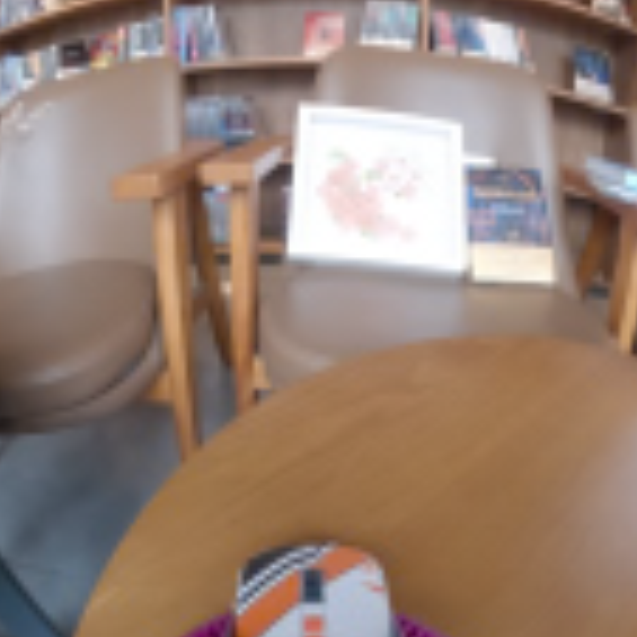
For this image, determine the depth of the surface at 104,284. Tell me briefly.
From where the picture was taken, the surface at 104,284 is about 75.9 centimeters away.
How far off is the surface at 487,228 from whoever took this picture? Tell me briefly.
The estimated depth of the surface at 487,228 from the camera is 78.2 centimeters.
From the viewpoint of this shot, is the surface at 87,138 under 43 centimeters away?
nope
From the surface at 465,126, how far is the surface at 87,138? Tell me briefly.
Measured point to point, the surface at 465,126 and the surface at 87,138 are 70.2 centimeters apart.
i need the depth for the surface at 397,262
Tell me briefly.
Relative to the camera, the surface at 397,262 sits at a depth of 78.6 centimeters.
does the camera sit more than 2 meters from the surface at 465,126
nope
